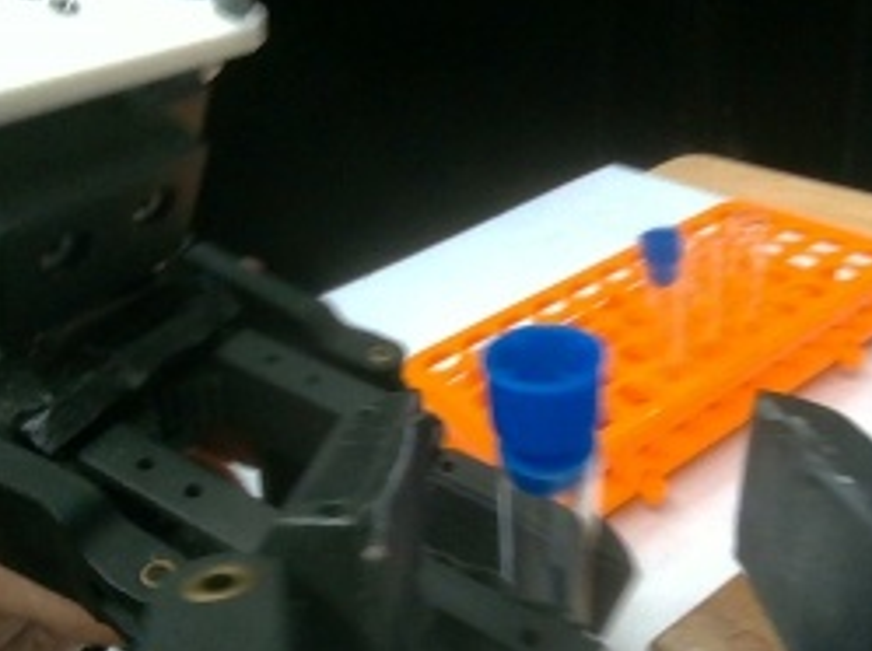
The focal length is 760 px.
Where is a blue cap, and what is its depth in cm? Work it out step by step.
Location: (544, 358)
Opposite edges: (544, 327), (544, 491)
Size in the image = 491 - 327 = 164 px
Actual size: about 2.3 cm
Depth = focal length * actual size / size in the image = 760 * 2.3 / 164 = 10.7 cm
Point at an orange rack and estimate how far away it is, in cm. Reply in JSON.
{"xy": [782, 299], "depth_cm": 36.8}
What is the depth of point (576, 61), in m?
1.41
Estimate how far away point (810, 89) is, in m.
1.47
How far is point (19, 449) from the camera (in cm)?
11.9
